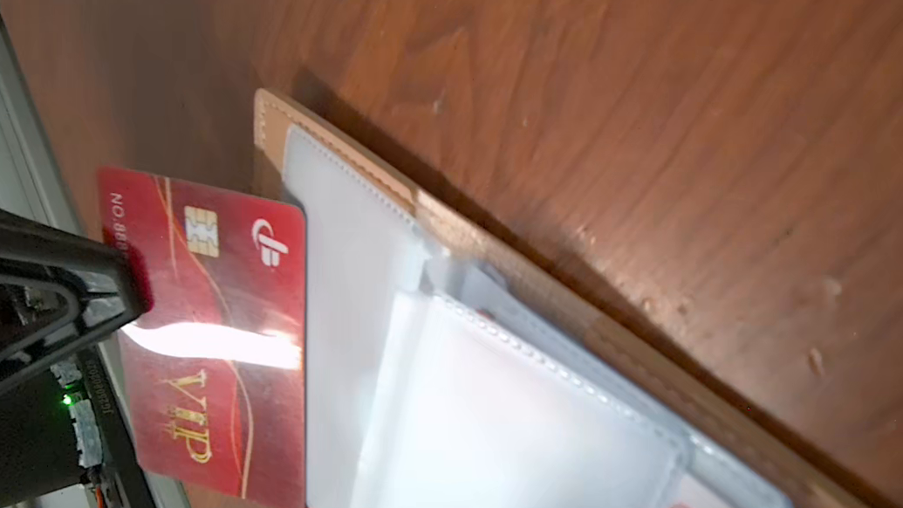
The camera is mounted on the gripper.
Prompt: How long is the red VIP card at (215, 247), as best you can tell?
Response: Roughly 3.3 inches.

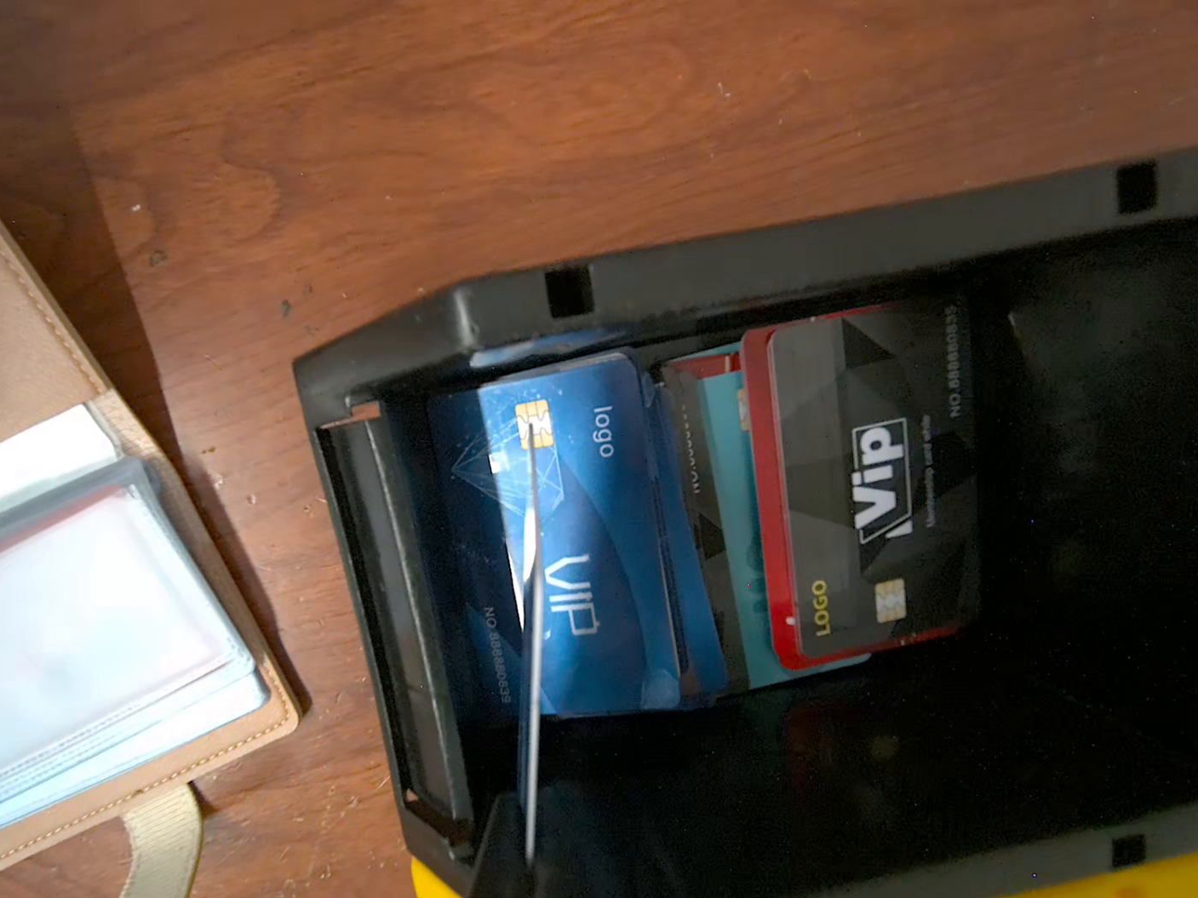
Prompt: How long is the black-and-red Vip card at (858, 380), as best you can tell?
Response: Roughly 3.4 inches.

